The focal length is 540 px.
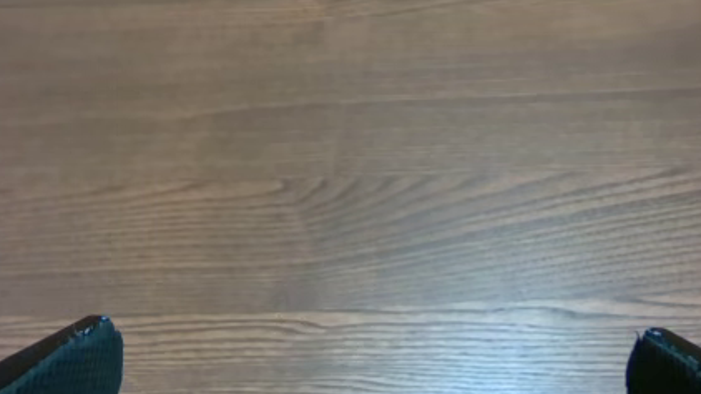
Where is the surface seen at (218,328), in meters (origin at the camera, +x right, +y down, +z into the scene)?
(-0.102, 0.102, 0.434)

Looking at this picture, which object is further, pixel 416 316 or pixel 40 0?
pixel 40 0

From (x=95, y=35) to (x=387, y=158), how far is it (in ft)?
1.209

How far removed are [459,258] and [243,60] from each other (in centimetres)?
31.2

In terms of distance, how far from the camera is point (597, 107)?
1.709ft

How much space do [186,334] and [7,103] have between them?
0.331 m

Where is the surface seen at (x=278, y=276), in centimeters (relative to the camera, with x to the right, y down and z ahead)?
(-5.9, 6.5, 45.3)

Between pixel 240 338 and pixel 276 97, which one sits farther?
pixel 276 97

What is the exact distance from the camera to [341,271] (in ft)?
1.482

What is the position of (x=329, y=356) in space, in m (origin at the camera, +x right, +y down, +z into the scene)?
(-0.015, 0.120, 0.418)

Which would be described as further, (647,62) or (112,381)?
(647,62)

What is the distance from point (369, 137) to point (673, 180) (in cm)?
28.2

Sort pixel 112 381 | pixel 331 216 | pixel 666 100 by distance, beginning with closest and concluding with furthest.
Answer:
pixel 112 381 → pixel 331 216 → pixel 666 100

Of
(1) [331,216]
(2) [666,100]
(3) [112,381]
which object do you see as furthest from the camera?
(2) [666,100]

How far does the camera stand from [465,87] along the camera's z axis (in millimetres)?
542

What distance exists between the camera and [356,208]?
479mm

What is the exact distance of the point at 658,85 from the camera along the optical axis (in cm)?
53.0

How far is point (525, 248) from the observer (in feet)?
1.482

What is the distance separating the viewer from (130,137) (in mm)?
533

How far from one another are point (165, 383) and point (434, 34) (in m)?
0.426

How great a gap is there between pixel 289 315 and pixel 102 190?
0.709 ft

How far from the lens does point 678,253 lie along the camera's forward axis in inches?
17.35

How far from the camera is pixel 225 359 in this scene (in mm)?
422
